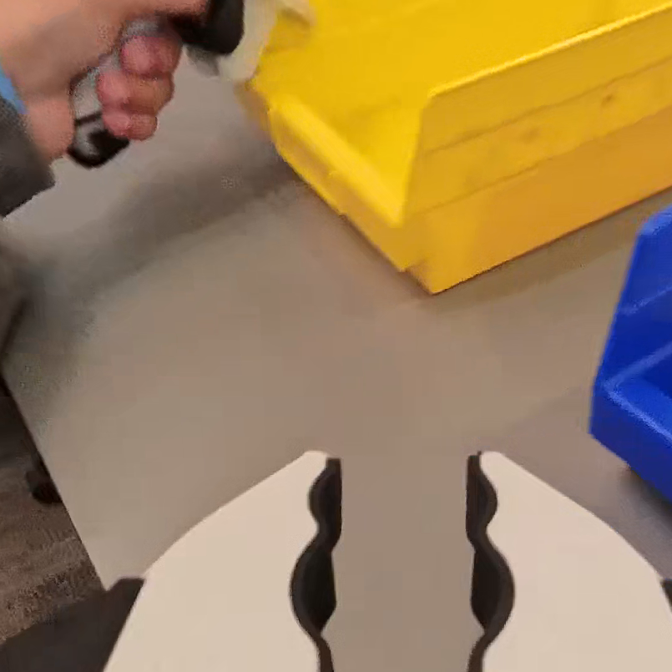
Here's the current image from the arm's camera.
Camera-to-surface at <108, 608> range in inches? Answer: Around 3.3 inches.
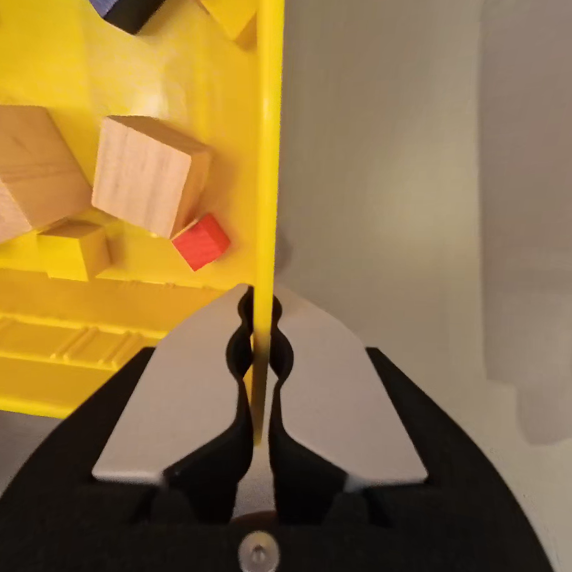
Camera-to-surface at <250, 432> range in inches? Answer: Around 3.2 inches.
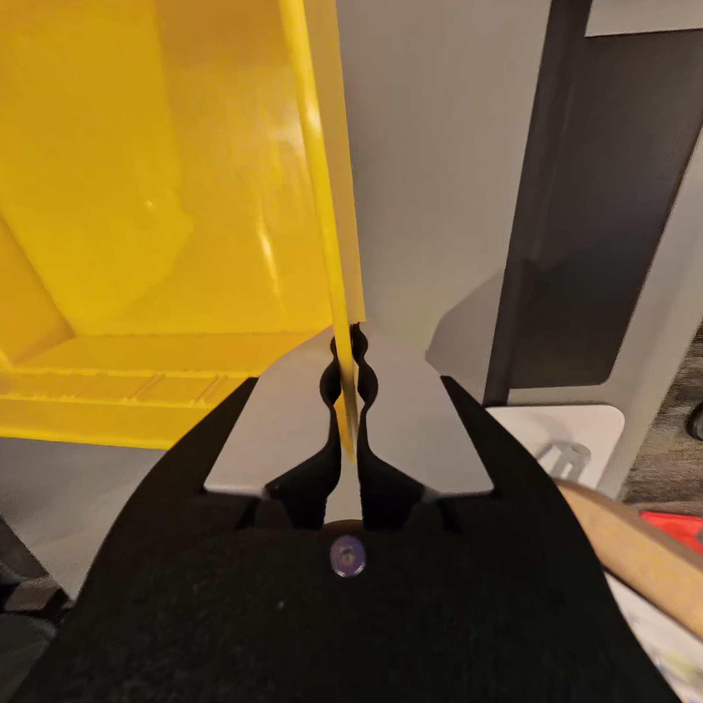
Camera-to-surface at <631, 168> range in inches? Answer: Around 8.4 inches.
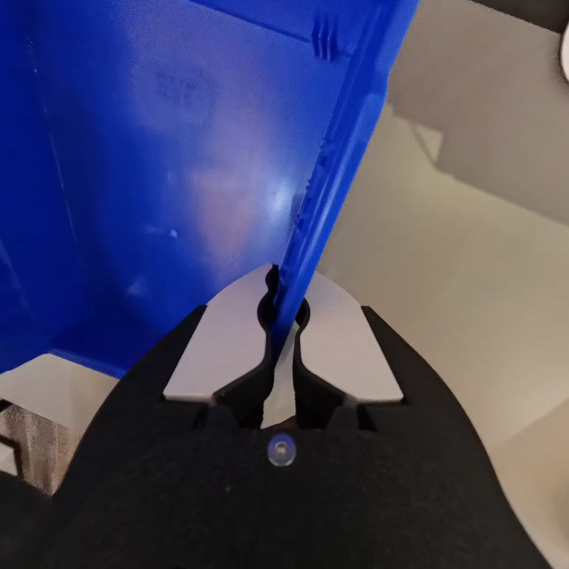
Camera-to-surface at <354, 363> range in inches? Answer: Around 2.8 inches.
